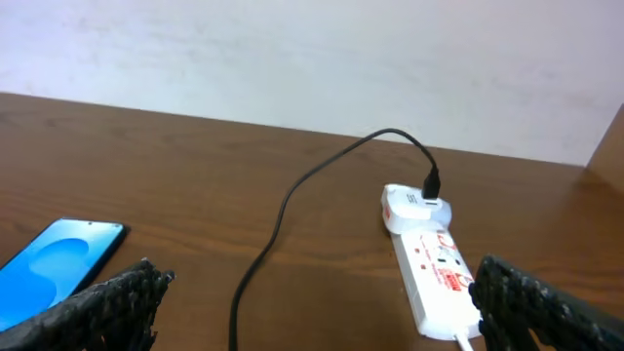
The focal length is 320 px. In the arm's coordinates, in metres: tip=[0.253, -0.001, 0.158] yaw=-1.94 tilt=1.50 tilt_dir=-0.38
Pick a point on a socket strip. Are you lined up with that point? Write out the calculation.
Socket strip: at (436, 273)
Going straight down, the gripper lands: below the picture
Offset right in the picture ≈ 0.137 m
Offset up in the picture ≈ 0.156 m
Picture right, in the arm's axes = (cos(yaw), sin(yaw)) = (cos(-1.94), sin(-1.94)) = (-0.361, -0.933)
Picture up, in the arm's axes = (-sin(yaw), cos(yaw)) = (0.933, -0.361)
Move = offset right * picture right + offset up * picture up = 0.137 * (-0.361, -0.933) + 0.156 * (0.933, -0.361) = (0.096, -0.184) m
Target = tip + move = (0.253, -0.001) + (0.096, -0.184) = (0.349, -0.185) m
Distance to move = sqrt(0.096^2 + (-0.184)^2) = 0.208 m
Lined up (within 0.02 m)? 0.208 >= 0.02, so no
